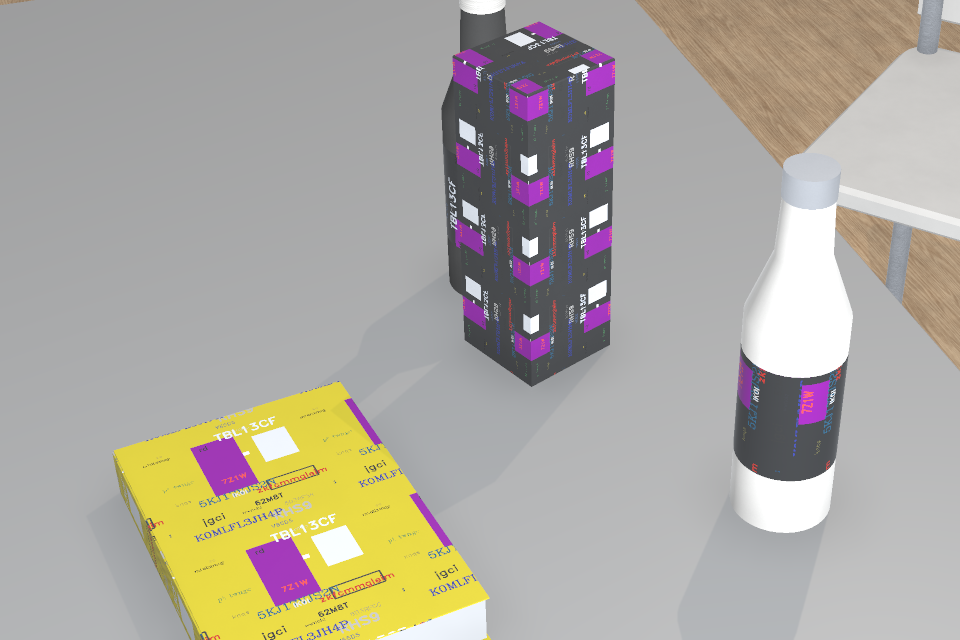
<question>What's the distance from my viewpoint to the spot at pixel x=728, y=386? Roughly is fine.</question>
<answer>111 centimeters</answer>
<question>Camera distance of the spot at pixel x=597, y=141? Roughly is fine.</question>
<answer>105 centimeters</answer>
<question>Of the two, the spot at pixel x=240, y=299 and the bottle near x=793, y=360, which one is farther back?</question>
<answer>the spot at pixel x=240, y=299</answer>
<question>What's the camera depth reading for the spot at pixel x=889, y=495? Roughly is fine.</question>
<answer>102 centimeters</answer>
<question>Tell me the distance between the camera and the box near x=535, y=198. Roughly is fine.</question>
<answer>104 centimeters</answer>
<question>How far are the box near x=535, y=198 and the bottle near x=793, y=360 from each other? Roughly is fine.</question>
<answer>20 centimeters</answer>
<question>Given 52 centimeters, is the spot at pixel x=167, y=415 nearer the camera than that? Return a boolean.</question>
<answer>false</answer>
